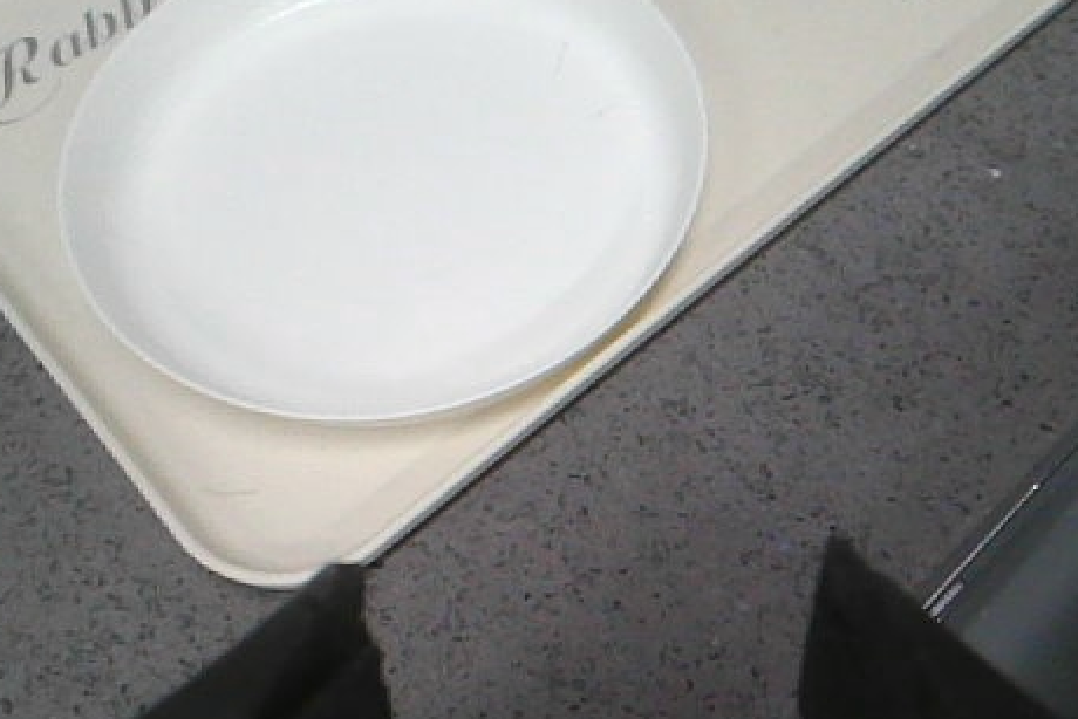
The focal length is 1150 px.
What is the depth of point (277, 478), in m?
0.30
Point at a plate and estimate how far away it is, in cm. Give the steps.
Location: (385, 167)
Edge pixels: (65, 245), (701, 94)
Size in pixels = sqrt((701 - 65)**2 + (245 - 94)**2) = 654 px
Real size ~ 18.4 cm
Depth = focal length * real size / size in pixels = 1150 * 18.4 / 654 = 32.4 cm
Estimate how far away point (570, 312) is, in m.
0.32
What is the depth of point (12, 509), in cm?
30.2
